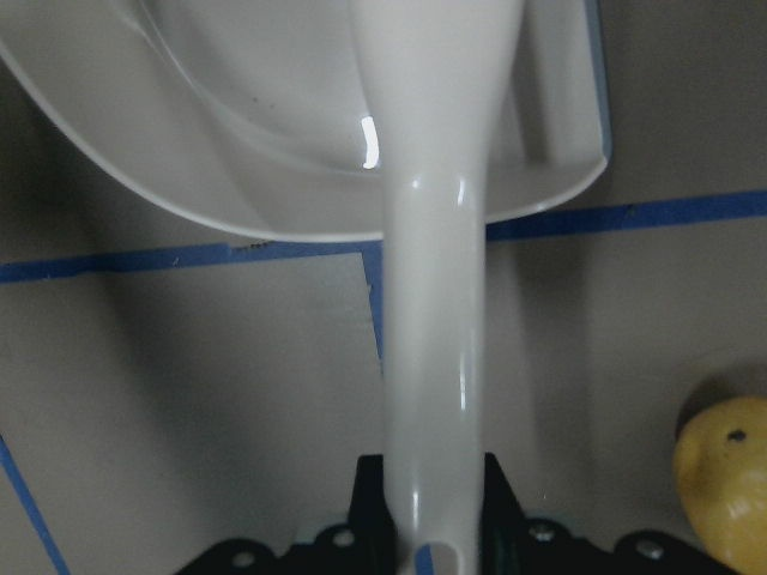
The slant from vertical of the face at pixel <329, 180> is 38 degrees.
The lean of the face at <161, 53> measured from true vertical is 28 degrees.
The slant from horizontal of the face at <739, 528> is 28 degrees.
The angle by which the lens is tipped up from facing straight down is 26 degrees.
